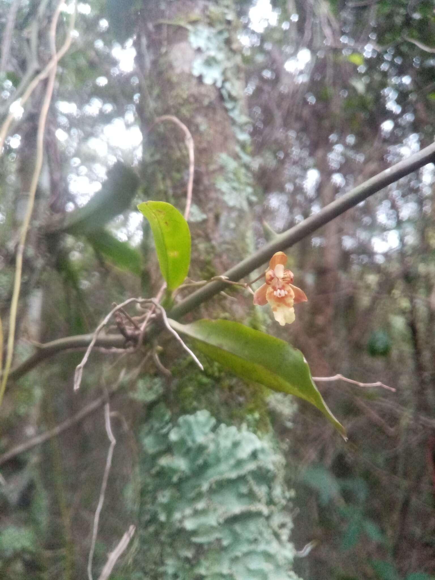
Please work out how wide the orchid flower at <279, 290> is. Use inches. 0.6 in
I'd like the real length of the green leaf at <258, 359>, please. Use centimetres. 6.7 cm
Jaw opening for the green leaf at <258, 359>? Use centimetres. 1.6 cm
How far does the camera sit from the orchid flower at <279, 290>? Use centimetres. 17.3 cm
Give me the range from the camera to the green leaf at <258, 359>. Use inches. 6.8 in
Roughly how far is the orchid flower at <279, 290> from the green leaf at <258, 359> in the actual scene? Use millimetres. 23 mm
